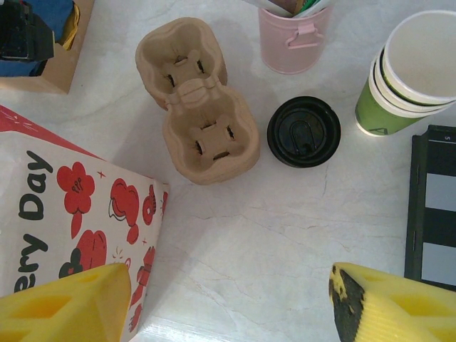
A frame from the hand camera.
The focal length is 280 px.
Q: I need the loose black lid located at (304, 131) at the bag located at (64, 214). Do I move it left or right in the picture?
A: Left
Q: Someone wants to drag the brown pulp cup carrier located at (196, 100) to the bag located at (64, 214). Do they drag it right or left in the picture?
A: Left
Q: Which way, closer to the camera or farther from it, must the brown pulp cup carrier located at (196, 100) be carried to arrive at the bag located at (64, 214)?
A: Closer
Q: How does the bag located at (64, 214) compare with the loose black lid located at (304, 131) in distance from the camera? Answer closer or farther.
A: Closer
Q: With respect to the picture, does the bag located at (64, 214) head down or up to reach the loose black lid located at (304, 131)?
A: Up
